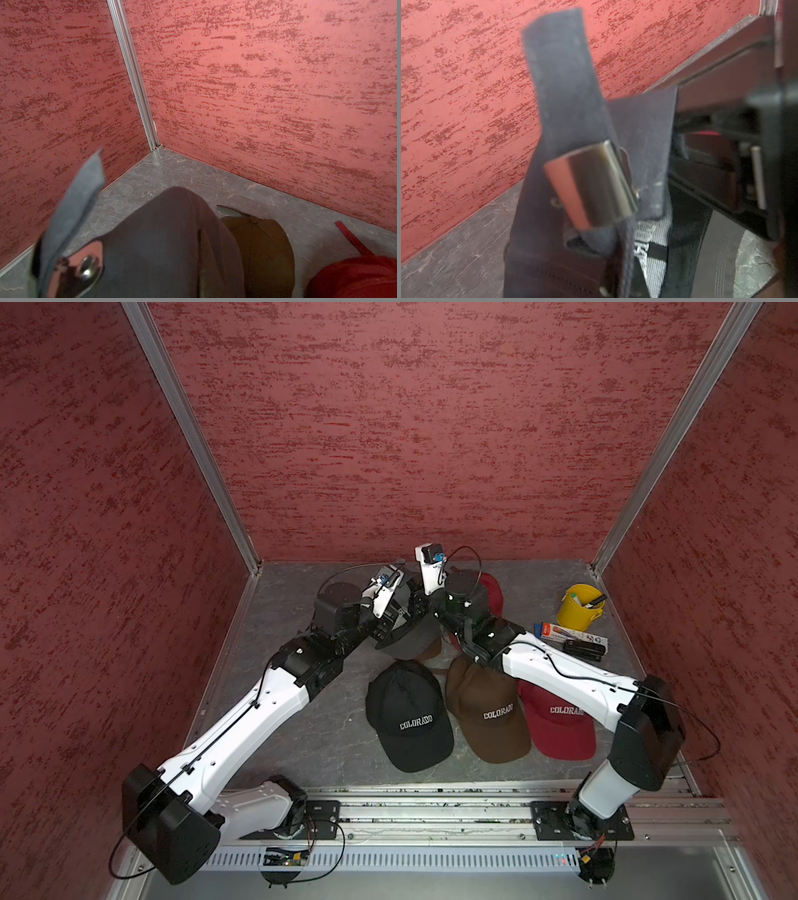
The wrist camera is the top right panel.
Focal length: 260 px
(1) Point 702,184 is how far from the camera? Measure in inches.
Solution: Somewhere near 4.2 in.
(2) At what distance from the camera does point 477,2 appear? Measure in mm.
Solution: The camera is 384 mm from point 477,2.
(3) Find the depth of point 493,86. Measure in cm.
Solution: I'd estimate 46.7 cm.
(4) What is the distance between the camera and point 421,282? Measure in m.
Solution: The depth is 0.518 m.
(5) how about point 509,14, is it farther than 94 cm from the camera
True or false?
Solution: false
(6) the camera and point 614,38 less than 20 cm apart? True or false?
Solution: false
